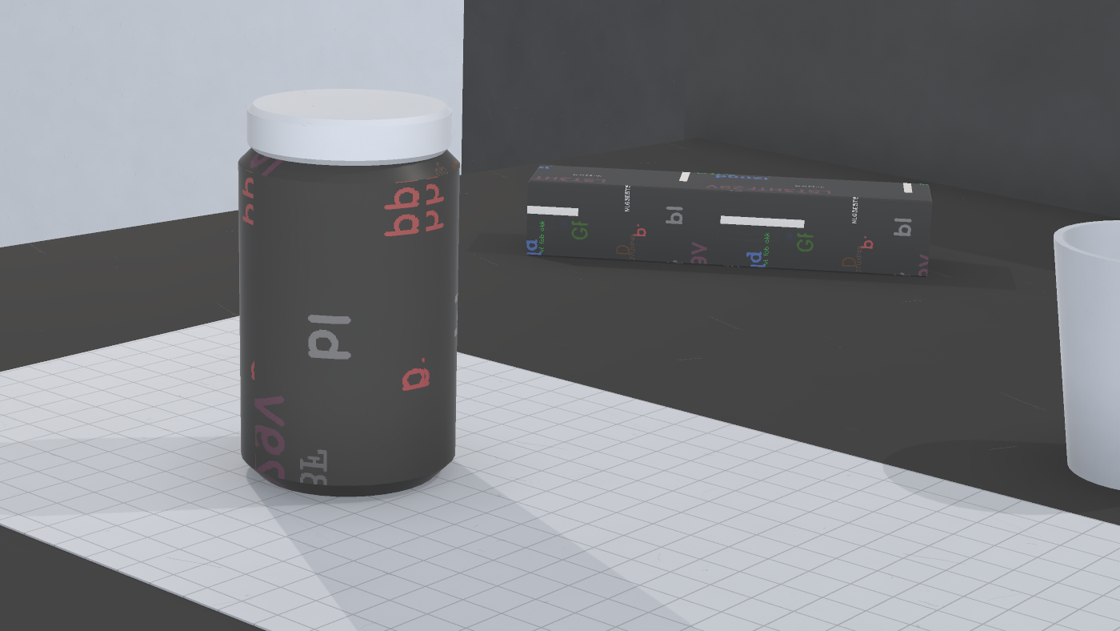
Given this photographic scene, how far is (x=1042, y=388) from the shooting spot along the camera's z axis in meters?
0.905

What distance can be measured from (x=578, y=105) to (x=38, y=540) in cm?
170.0

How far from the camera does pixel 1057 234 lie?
2.609 ft

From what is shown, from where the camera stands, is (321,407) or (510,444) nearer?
(321,407)

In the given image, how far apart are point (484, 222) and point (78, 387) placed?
35.8cm

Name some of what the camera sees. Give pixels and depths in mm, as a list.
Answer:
- jar [348, 291]: 728 mm

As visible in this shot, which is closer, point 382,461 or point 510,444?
point 382,461

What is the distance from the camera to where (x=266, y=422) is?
749 mm

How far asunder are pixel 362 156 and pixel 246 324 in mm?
75

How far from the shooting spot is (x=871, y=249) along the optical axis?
1.088 m

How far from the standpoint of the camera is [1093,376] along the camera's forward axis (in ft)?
2.548

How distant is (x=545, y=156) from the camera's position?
2419mm

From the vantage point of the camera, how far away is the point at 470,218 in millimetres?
1193

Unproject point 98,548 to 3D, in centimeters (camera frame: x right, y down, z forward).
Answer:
(-14.5, 7.3, 70.0)

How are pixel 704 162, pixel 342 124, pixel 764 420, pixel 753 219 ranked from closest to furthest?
pixel 342 124
pixel 764 420
pixel 753 219
pixel 704 162

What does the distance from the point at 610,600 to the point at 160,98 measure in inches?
127.38

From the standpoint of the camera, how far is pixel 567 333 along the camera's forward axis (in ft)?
3.177

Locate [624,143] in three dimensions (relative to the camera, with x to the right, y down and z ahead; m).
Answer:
(0.067, -0.180, 2.331)
